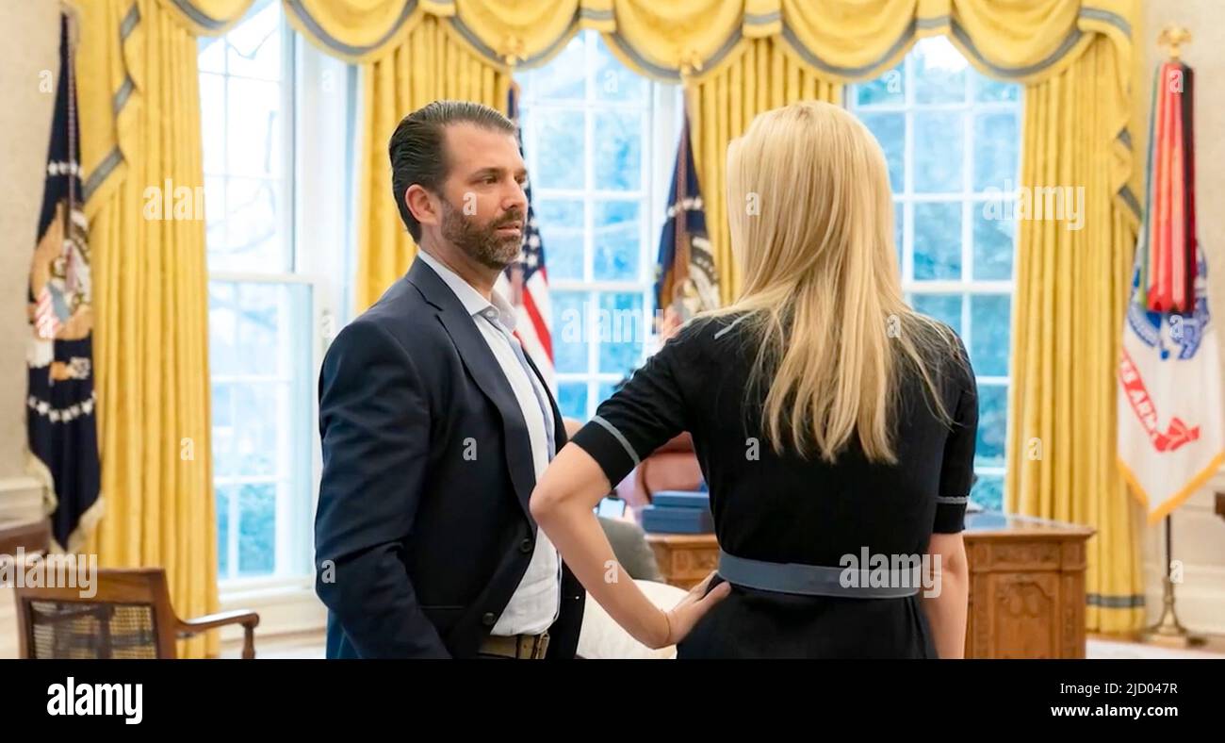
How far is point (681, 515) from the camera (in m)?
4.688
